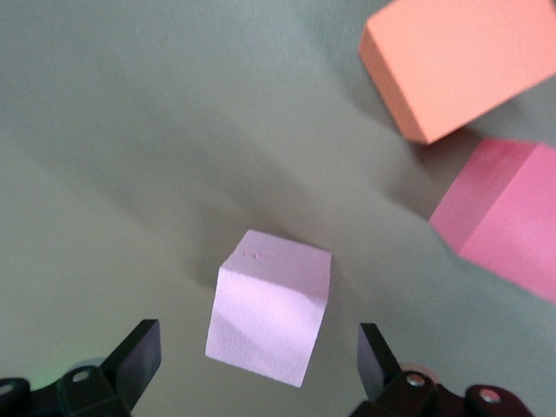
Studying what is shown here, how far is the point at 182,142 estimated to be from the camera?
9.14 inches

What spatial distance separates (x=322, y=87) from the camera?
0.207 metres

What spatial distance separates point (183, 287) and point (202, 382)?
0.291 ft

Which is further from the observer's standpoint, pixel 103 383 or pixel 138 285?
pixel 138 285

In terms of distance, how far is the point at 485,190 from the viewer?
0.167 meters

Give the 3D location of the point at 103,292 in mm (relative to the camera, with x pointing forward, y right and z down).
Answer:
(277, -146, 66)

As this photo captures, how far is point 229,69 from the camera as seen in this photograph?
214 mm

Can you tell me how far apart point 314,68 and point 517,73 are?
0.351 ft

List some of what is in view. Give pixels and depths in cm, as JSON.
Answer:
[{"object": "orange block", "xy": [460, 61], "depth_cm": 13.9}, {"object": "pink block", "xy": [271, 317], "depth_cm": 18.0}]

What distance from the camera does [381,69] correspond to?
161 millimetres

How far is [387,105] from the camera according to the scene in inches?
7.90

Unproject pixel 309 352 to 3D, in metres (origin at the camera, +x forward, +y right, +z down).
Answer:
(0.182, 0.016, 0.076)

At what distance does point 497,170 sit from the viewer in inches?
6.49

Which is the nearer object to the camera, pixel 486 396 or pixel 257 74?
pixel 486 396

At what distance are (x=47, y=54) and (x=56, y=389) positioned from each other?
0.232 meters

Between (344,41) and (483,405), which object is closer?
(483,405)

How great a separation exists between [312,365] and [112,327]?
0.171 meters

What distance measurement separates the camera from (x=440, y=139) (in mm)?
204
